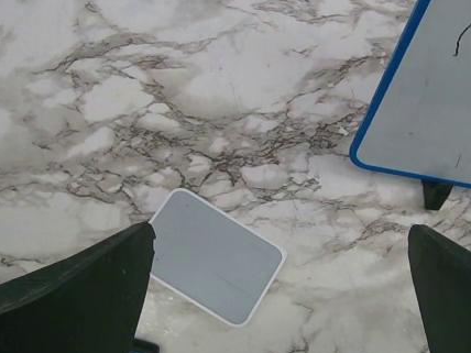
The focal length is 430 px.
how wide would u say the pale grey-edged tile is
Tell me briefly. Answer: The real width of the pale grey-edged tile is roughly 2.7 inches.
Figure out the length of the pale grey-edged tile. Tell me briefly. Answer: Tip to tip, the pale grey-edged tile measures about 4.1 inches.
